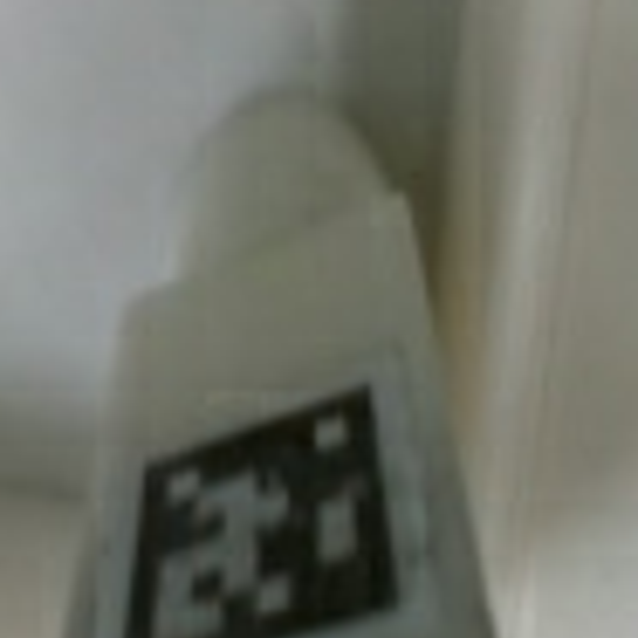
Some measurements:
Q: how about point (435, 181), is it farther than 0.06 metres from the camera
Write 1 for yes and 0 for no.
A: 1
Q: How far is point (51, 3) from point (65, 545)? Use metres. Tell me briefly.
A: Roughly 0.038 metres in a straight line.
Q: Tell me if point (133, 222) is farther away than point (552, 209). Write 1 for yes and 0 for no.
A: 1
